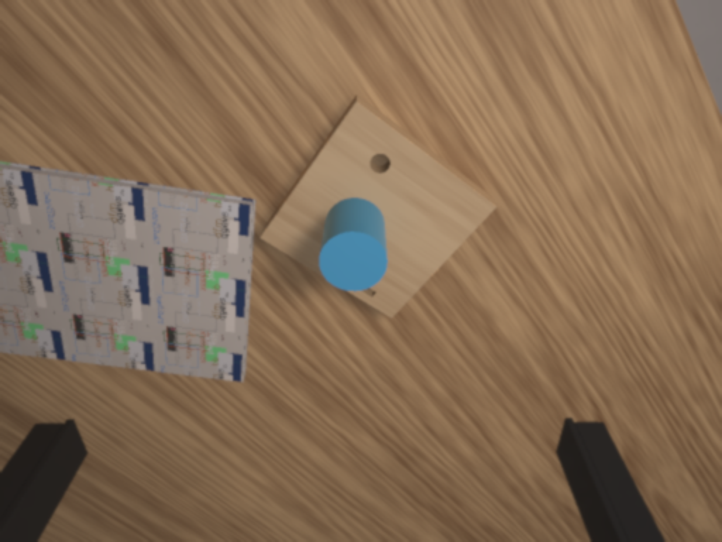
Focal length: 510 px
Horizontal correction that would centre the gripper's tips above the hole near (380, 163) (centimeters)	2.4
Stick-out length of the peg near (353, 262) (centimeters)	4.6
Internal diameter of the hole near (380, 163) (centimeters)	1.2
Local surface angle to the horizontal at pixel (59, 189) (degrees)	0
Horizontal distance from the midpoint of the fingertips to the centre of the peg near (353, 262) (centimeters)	5.7
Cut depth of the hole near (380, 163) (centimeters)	1.3
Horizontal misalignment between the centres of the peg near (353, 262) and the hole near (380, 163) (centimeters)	4.3
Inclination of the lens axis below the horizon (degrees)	59
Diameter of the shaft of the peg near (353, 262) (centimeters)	3.7
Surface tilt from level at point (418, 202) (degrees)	0
